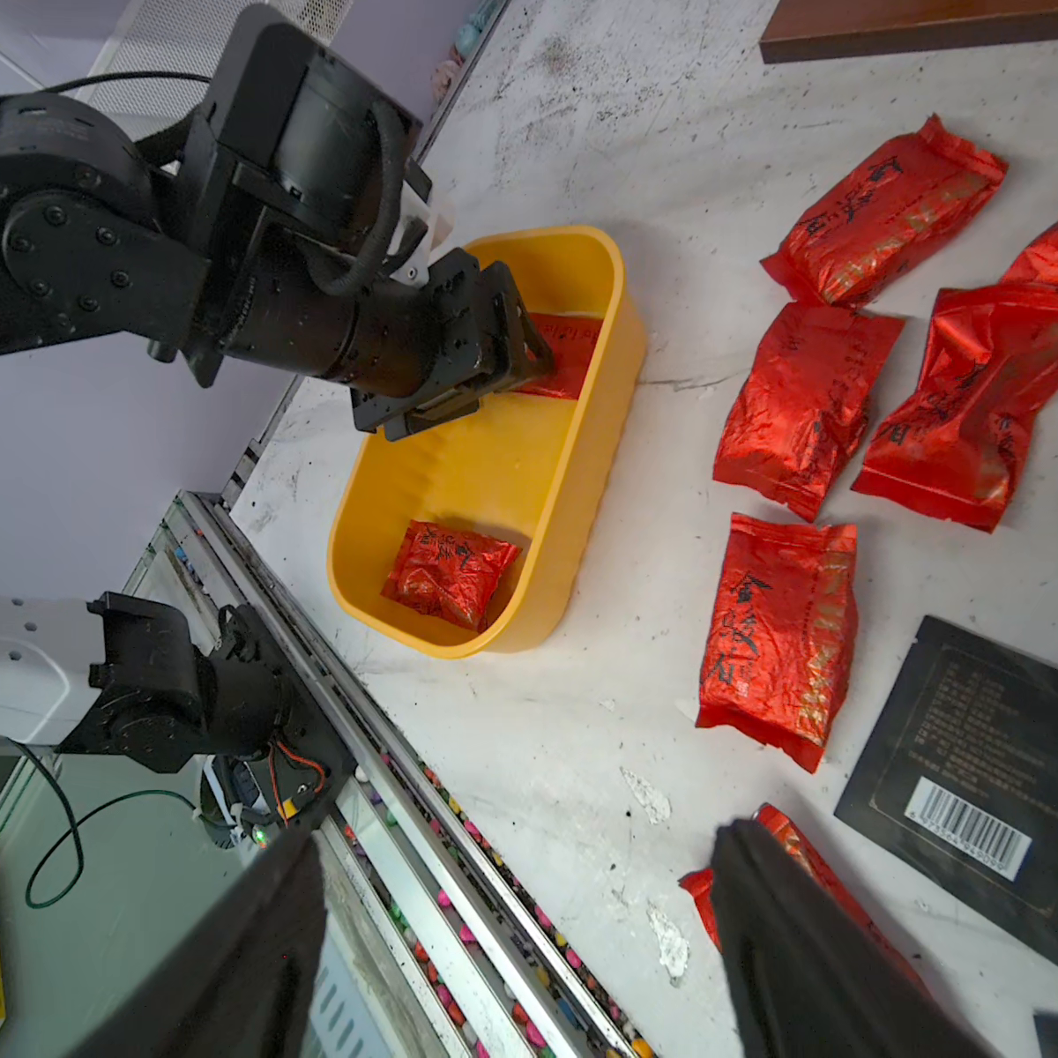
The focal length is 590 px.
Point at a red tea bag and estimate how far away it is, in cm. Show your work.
Position in the image: (890, 214)
Edges: (850, 175), (922, 259)
Apparent size = √((922 − 850)² + (259 − 175)²) = 111 px
Actual size ≈ 5.6 cm
Depth = focal length × actual size ÷ apparent size = 590 × 5.6 ÷ 111 = 29.8 cm
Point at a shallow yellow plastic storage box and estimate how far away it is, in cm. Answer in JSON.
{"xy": [508, 472], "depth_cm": 40.4}
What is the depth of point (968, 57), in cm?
31.4
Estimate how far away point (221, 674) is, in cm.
41.8
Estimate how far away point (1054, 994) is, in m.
0.202
